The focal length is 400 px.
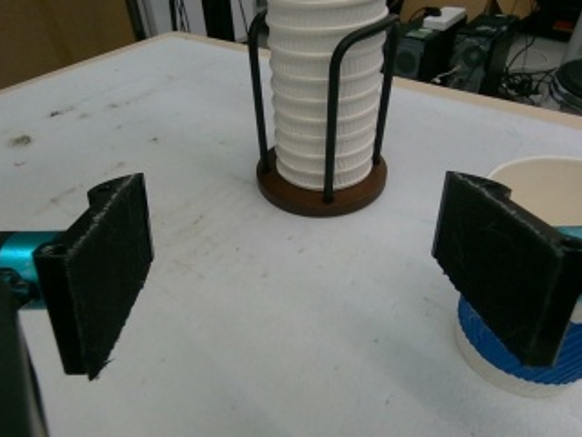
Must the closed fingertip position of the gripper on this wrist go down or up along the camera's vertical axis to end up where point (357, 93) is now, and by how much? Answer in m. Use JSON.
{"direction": "up", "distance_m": 0.088}

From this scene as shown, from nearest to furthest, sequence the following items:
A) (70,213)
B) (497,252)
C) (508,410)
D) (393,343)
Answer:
(497,252) < (508,410) < (393,343) < (70,213)

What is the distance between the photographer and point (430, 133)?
1.266 feet

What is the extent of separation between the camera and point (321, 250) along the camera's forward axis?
0.896 feet

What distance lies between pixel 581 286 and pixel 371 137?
0.237m

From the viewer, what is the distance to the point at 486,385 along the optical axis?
20.1 centimetres

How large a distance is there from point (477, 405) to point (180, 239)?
0.206 meters

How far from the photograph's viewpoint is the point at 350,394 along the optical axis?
0.197 metres

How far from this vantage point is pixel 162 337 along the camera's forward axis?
0.224 metres

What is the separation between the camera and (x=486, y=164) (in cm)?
34.3

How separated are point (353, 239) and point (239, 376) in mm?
123

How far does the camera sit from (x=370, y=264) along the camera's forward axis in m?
0.262

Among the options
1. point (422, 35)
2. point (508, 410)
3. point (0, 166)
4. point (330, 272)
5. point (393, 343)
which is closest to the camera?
point (508, 410)

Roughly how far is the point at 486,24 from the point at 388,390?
1.796 m

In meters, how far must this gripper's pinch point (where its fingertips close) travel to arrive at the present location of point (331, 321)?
0.131

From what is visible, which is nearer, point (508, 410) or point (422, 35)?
point (508, 410)

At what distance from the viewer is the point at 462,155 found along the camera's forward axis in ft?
1.163

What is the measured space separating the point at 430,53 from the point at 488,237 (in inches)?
64.68

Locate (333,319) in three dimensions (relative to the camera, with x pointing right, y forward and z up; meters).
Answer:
(0.024, 0.231, -0.058)

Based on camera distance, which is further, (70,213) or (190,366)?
(70,213)

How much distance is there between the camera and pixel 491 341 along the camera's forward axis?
185mm

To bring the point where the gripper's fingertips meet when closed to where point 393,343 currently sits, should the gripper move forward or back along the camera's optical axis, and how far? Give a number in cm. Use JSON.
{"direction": "forward", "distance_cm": 10.5}

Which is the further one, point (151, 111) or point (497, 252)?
point (151, 111)

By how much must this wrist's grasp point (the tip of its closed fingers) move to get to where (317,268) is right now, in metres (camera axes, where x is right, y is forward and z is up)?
(0.016, 0.148, -0.026)

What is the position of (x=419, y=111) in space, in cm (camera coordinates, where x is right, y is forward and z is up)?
(13.2, 42.1, 11.1)

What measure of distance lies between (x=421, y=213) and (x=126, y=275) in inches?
9.76

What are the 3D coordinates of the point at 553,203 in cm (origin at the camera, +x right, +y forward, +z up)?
(12.0, 18.9, 0.7)
